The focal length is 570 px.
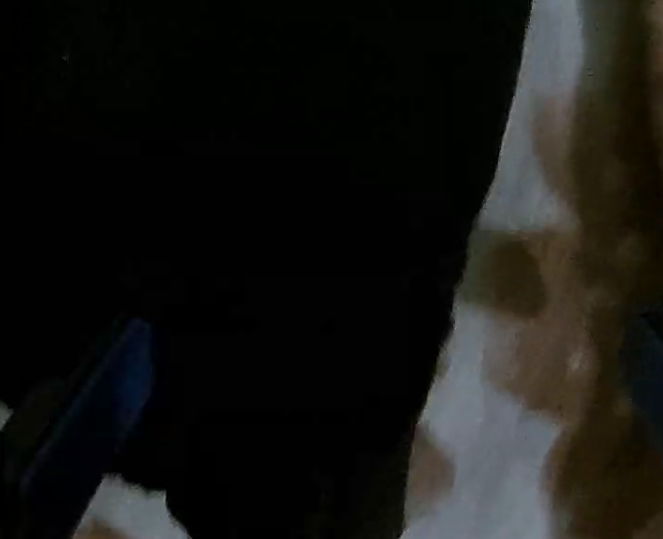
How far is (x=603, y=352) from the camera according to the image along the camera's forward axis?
0.377ft

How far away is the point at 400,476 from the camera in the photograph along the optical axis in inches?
4.94

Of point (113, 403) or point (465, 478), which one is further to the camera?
point (465, 478)

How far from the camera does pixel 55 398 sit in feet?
0.284

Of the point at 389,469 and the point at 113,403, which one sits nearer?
the point at 113,403

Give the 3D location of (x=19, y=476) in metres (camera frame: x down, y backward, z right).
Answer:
(0.031, -0.068, -0.044)

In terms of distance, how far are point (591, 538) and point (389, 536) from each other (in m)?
0.050

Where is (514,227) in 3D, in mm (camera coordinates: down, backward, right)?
(-8, -114, 38)

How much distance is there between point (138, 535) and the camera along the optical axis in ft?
0.461

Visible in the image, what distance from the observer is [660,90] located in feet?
0.328

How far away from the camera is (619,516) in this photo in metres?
0.118

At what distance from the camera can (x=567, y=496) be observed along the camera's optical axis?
121 millimetres

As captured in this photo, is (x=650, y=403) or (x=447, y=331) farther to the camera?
(x=447, y=331)

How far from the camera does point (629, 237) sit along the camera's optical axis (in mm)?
109

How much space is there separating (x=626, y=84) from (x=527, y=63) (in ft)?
0.072

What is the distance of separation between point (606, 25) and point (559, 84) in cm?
1.7

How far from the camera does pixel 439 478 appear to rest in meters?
0.126

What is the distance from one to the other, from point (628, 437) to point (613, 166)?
0.206 ft

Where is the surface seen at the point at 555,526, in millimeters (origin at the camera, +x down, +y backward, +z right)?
(65, -122, 52)

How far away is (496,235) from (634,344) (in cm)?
3.7

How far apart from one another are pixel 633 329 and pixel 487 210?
39 millimetres
